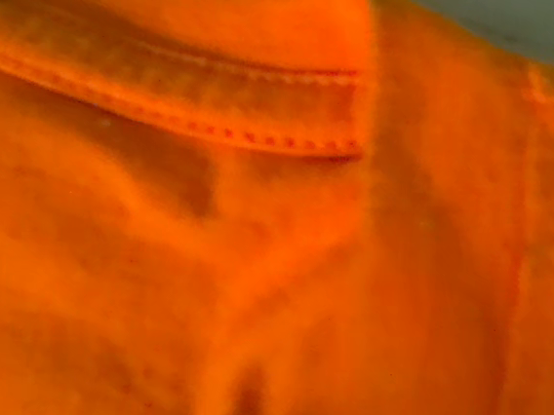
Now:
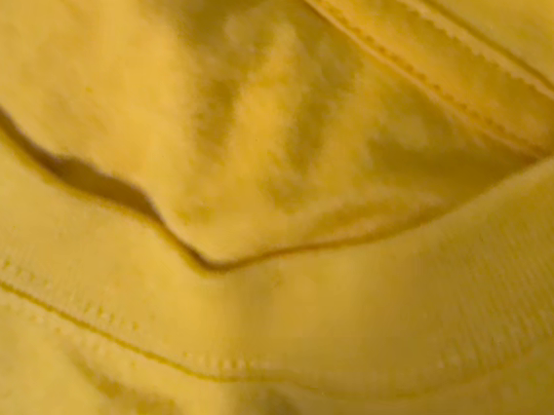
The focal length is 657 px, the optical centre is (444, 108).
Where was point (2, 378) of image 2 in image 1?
out of view
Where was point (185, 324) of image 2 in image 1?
out of view
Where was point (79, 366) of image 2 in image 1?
out of view
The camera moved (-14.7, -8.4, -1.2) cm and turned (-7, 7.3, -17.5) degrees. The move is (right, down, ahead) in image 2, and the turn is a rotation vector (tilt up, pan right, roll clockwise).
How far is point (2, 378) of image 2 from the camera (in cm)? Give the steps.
In image 1: out of view, so can't triangulate
Depth by eye ≈ 11.9 cm
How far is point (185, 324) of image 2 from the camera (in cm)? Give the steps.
In image 1: out of view, so can't triangulate
Depth by eye ≈ 11.1 cm
